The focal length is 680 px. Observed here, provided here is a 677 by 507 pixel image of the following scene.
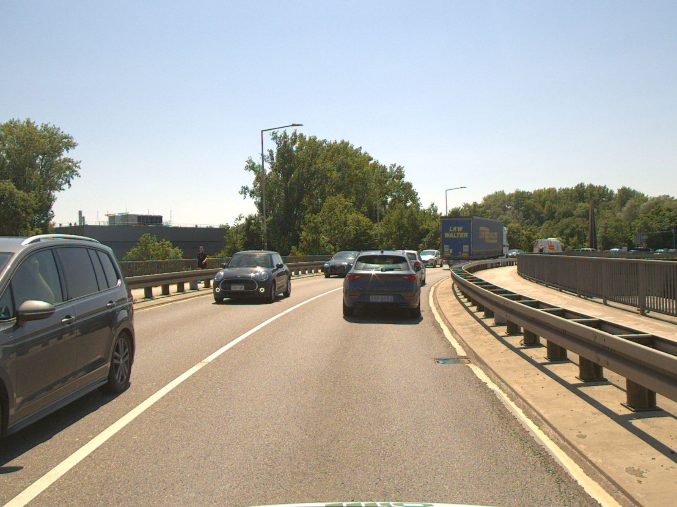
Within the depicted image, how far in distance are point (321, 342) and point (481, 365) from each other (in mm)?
3070

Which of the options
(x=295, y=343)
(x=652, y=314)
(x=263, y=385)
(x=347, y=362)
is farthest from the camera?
(x=652, y=314)

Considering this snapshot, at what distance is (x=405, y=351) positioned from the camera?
33.5 feet

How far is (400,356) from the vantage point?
9.81 m

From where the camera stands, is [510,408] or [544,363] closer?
[510,408]

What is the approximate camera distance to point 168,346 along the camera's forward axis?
426 inches

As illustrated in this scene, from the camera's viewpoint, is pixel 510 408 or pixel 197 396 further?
pixel 197 396

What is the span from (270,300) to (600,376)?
13.4 meters

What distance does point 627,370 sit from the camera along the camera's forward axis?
5.56 m

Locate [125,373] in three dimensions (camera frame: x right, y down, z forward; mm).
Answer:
(-2223, 1195, 7148)

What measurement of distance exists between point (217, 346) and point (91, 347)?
4546 mm

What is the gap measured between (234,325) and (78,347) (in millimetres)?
7658

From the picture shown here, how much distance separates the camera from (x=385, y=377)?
826 cm

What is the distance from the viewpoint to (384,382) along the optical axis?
7844 mm

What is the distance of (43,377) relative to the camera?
539cm

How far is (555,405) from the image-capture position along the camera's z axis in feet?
20.7

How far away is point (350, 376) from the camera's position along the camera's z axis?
8.20m

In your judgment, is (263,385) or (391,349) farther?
(391,349)

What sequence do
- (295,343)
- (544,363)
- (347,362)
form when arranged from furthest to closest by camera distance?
(295,343) → (347,362) → (544,363)

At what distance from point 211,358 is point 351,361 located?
1.98 meters

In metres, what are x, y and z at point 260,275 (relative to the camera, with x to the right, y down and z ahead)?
(-2.23, 0.61, 19.62)

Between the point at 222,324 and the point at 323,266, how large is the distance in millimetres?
29620

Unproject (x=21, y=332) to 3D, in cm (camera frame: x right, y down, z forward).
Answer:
(-243, 58, 526)
